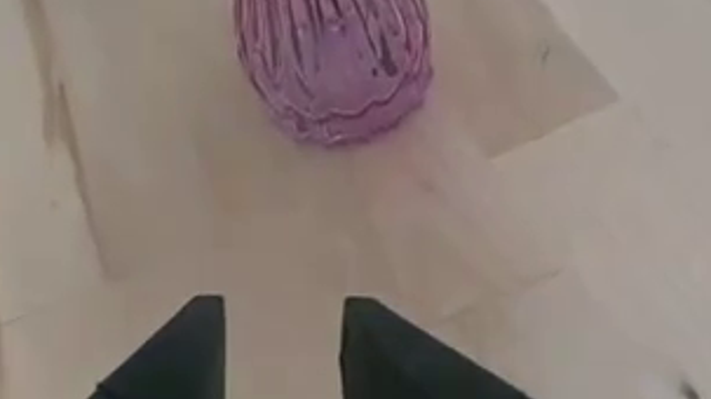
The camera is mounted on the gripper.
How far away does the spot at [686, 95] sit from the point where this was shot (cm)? Somewhere near 26.8 cm.
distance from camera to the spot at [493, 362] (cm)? The depth is 23.6 cm.
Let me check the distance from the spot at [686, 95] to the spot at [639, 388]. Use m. It comes to 0.100 m.
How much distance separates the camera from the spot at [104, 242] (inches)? Depth: 10.9 in.
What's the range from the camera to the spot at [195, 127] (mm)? Depth: 294 mm.
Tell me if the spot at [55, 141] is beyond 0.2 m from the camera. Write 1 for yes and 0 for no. 1
